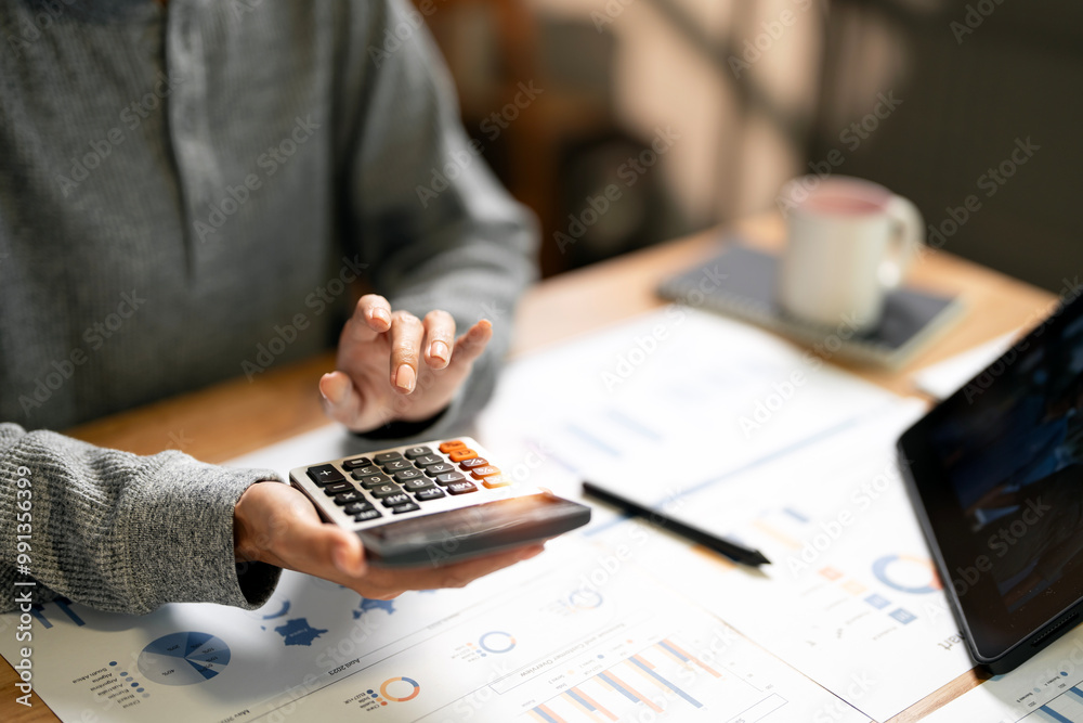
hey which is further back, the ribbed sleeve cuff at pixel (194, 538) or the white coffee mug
The white coffee mug.
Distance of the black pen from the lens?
Roughly 78.8 cm.
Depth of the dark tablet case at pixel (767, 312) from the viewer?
Roughly 104.3 cm.
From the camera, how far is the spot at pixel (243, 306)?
Roughly 100.8 cm.
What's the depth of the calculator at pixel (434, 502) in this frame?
Roughly 68.6 cm.
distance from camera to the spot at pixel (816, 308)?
Roughly 101.9 cm.
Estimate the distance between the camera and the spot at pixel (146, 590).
Roughly 69.4 cm.
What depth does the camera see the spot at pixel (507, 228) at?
Roughly 104.6 cm.
